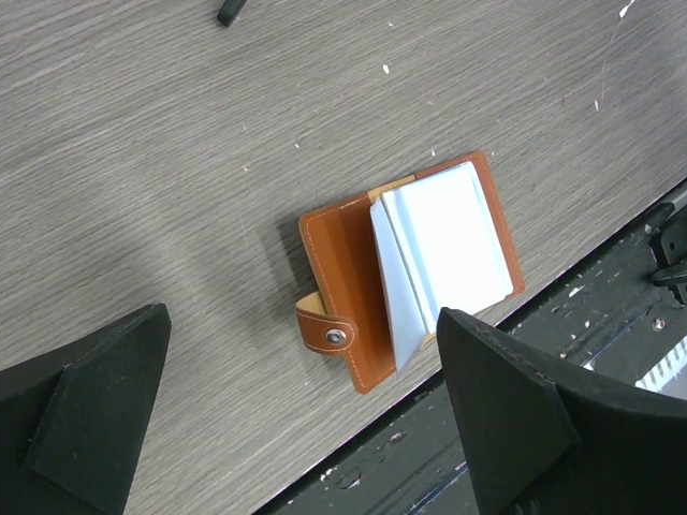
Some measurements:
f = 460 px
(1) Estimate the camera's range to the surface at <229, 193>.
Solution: about 0.256 m
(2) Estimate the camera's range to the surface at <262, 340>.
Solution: about 0.264 m
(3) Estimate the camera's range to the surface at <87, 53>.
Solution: about 0.227 m
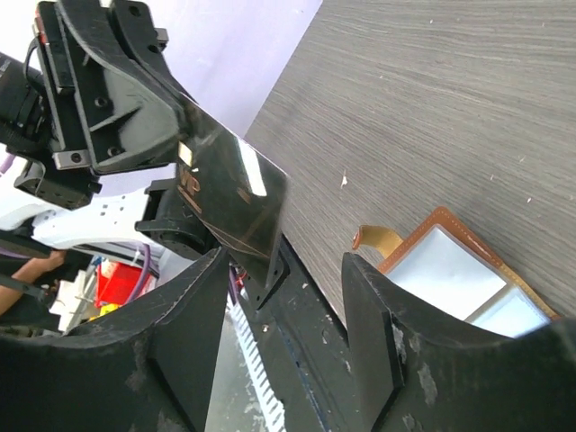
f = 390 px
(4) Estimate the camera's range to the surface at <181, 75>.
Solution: about 0.688 m
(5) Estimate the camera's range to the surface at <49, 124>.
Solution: about 0.297 m
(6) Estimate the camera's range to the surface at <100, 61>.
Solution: about 0.200 m
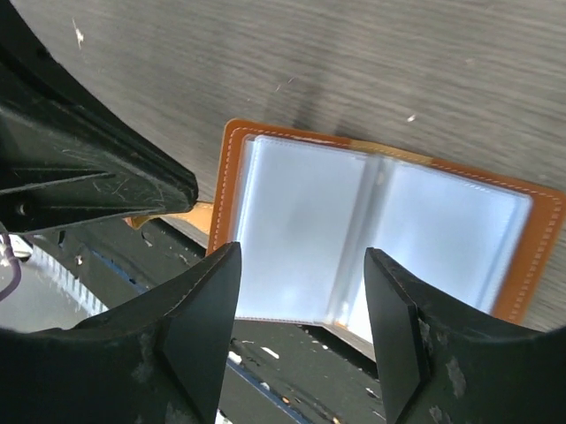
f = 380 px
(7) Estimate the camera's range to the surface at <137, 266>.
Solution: about 0.312 m
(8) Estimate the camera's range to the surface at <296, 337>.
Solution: about 0.236 m
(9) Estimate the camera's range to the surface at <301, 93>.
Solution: about 0.205 m
